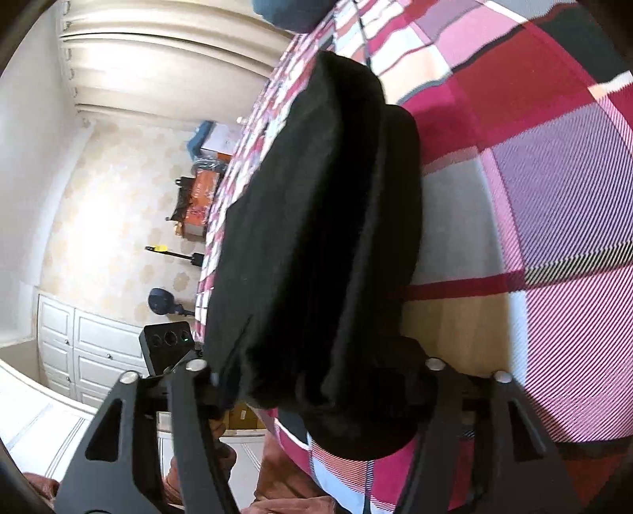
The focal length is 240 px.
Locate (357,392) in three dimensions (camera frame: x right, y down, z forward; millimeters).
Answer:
(16, 52, 81)

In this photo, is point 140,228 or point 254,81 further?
point 140,228

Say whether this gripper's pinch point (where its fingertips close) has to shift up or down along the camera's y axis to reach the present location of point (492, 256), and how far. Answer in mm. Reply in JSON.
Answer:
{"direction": "up", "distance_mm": 36}

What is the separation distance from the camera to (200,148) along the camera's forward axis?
1.88 m

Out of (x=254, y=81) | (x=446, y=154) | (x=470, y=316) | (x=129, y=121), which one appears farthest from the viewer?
(x=129, y=121)

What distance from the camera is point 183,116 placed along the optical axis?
1737 millimetres

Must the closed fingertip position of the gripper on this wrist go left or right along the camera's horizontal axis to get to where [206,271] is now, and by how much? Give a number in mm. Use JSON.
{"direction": "left", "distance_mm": 471}

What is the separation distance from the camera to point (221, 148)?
1939mm

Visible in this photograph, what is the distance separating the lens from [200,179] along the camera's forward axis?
1.93 m

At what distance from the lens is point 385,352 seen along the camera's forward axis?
88 millimetres

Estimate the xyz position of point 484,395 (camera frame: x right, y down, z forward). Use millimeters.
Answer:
(57, 47, 57)

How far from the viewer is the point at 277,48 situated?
3.641ft

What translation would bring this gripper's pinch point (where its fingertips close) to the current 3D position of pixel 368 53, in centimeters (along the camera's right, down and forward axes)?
(6.3, -28.4, 8.7)

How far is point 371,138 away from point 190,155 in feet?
7.73

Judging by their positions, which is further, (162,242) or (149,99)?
(162,242)

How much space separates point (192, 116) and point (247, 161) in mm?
1676

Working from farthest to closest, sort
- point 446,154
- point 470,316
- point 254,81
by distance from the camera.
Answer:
point 254,81, point 446,154, point 470,316

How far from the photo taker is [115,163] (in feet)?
5.62

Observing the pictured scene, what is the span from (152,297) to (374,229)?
2183 millimetres

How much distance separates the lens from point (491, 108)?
0.08 m

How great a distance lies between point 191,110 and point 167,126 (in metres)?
0.46

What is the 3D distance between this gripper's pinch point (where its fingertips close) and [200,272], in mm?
2279

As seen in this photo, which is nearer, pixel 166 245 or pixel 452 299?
pixel 452 299

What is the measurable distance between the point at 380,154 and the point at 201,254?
85.61 inches

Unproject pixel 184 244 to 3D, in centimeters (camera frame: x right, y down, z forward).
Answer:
(-124.2, -10.1, 206.5)

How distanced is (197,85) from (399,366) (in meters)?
2.06

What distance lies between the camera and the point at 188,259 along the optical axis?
207.8 centimetres
